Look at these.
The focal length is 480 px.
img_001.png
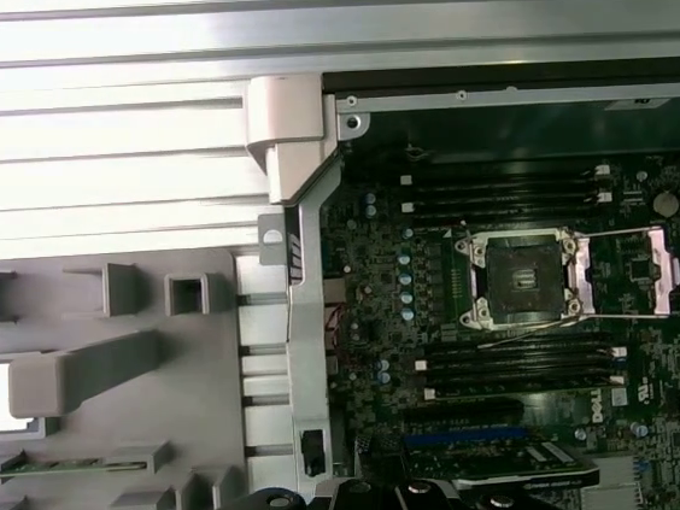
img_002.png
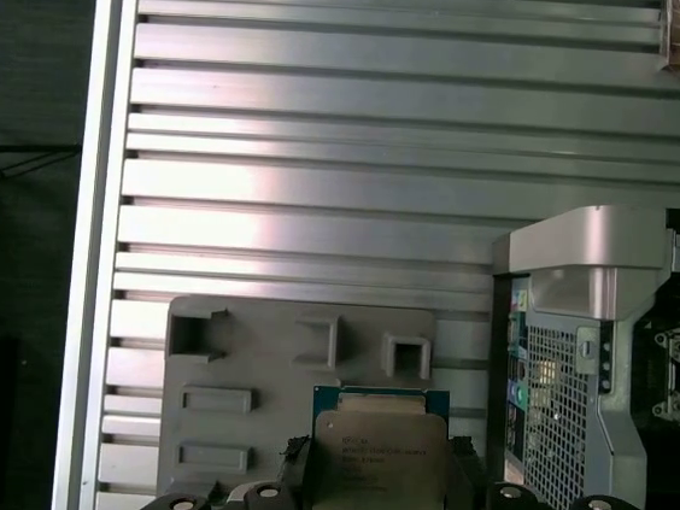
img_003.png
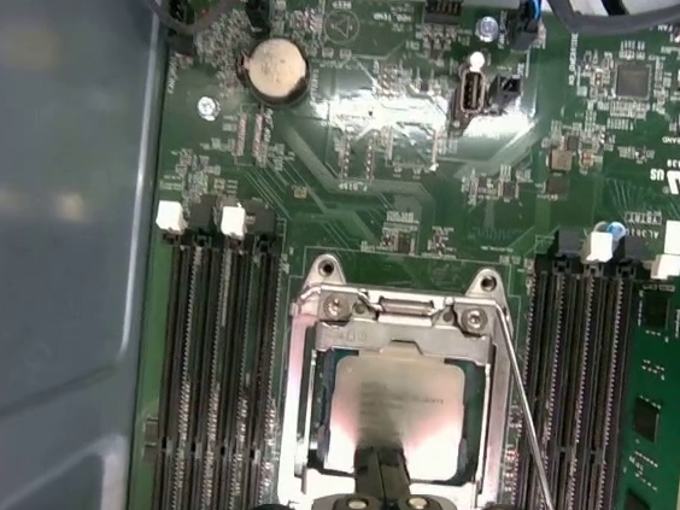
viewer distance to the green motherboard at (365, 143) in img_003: 6.6 in
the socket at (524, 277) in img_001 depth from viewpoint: 14.1 in
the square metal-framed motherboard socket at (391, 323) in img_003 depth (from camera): 6.2 in
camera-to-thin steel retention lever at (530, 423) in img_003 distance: 6.3 in
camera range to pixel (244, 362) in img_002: 15.3 in
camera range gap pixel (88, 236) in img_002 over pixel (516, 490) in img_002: 11.7 in
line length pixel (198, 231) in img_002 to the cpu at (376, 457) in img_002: 11.7 in
